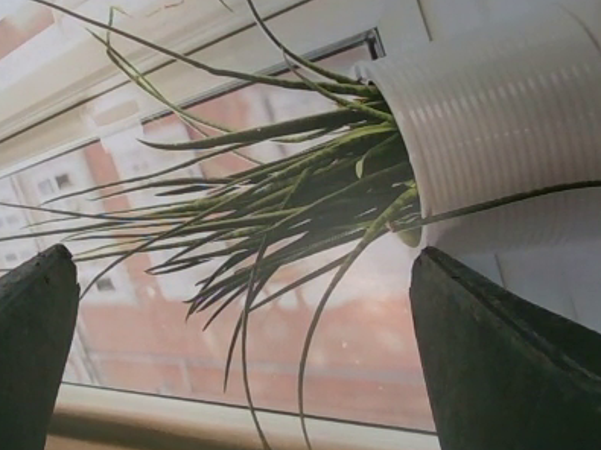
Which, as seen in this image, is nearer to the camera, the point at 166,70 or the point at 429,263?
the point at 429,263

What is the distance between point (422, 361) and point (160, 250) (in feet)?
0.317

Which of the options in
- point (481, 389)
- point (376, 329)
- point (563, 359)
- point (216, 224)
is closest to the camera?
point (563, 359)

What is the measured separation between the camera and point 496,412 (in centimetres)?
10.3

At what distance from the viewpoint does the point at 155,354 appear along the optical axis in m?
0.231

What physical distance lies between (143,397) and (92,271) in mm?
52

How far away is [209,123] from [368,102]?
0.050 meters

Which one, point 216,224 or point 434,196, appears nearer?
point 434,196

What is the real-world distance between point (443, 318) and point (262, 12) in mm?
79

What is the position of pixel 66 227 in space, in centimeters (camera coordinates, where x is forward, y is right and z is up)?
(24.0, -8.8, -0.1)

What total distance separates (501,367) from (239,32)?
0.097 m

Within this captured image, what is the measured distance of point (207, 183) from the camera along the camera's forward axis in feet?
0.592

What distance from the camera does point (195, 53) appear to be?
0.167 m

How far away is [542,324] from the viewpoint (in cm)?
10.1

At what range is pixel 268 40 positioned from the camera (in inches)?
5.92

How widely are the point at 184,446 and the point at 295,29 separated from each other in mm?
162

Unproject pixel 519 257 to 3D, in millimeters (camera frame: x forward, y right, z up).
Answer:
(131, 42, -6)

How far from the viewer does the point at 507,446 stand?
0.099 meters

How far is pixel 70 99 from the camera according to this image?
0.687 ft

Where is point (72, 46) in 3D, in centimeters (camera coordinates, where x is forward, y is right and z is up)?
(20.0, -7.2, 5.7)

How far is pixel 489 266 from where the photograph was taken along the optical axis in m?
0.137

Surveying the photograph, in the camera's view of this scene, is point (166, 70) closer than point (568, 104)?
No

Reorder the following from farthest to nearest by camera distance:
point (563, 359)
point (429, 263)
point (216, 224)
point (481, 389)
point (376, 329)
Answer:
point (216, 224), point (376, 329), point (429, 263), point (481, 389), point (563, 359)
